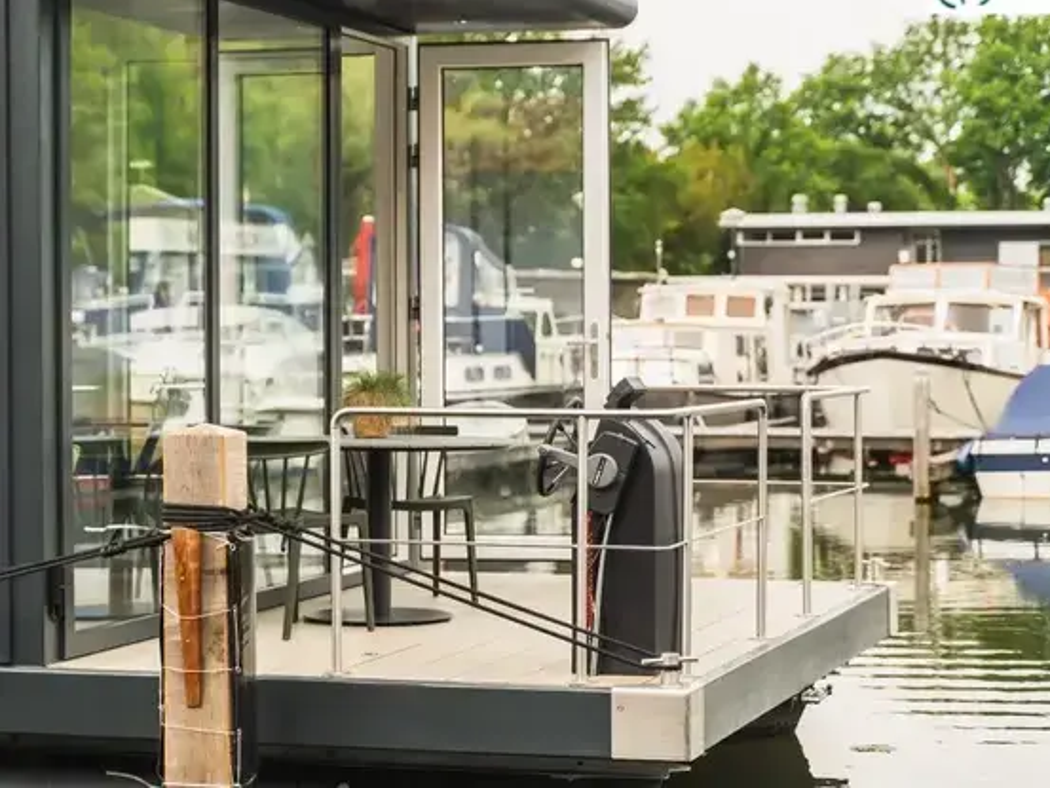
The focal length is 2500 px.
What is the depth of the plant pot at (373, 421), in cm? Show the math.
Opposite edges: (344, 401), (402, 401)
Real size ≈ 24.4 cm
Size in the image = 402 − 344 = 58 px
Distance = focal length × real size / size in the image = 2500 × 24.4 / 58 = 1051.7 cm
